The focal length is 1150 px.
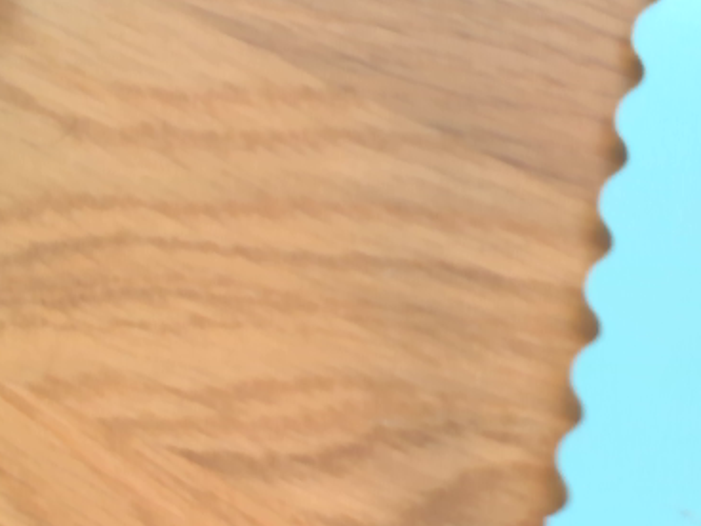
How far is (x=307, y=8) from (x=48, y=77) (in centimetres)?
3.1

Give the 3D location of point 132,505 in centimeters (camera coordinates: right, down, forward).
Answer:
(-2.6, 2.9, 13.5)

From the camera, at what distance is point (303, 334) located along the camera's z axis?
13.5 cm

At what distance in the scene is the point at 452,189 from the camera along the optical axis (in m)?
0.135

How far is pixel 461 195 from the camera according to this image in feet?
0.443

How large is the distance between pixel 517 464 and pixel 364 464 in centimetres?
1.8

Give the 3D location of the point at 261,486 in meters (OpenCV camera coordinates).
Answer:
(-0.010, 0.026, 0.135)

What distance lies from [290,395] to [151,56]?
0.043 metres

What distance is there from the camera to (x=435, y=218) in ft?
0.444

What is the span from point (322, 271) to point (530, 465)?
0.033 metres

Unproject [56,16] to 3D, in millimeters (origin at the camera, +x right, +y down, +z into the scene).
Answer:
(-34, -29, 135)

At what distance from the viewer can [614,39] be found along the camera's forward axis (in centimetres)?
13.5

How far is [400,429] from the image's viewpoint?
5.32 inches

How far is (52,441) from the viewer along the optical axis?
135 mm

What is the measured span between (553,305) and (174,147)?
48 mm

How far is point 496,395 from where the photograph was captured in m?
0.135

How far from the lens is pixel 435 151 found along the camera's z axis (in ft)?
0.444
